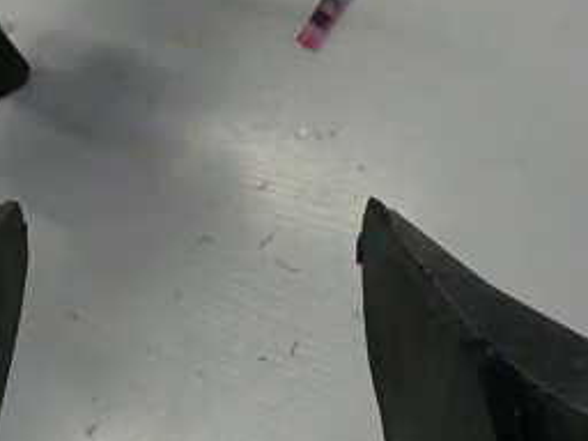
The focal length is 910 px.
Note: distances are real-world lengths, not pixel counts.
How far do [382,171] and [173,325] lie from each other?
0.413 ft

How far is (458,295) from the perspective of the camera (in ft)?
0.356

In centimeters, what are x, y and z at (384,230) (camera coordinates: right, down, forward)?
(1.3, 0.1, 13.7)

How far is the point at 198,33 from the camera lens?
1.534ft

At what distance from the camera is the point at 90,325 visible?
45.7 centimetres

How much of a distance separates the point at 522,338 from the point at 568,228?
325mm

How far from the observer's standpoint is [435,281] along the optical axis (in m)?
0.112

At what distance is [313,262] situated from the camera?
43.3 cm

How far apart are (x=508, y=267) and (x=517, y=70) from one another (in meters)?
0.092

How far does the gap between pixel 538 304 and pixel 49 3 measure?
30.5 centimetres

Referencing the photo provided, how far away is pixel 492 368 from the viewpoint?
0.287ft

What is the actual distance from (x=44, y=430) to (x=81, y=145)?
0.146 meters

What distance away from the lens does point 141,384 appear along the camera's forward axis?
0.445 meters

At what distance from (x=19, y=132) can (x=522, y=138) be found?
0.867ft

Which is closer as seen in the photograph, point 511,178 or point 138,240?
point 511,178

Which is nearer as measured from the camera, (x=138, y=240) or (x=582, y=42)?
(x=582, y=42)

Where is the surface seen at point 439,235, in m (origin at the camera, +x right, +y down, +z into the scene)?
(0.066, 0.006, 0.420)

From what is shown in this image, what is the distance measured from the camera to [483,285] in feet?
0.373

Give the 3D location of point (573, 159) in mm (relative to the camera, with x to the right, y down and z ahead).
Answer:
(123, -28, 411)

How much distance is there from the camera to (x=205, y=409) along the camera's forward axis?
43.5 cm
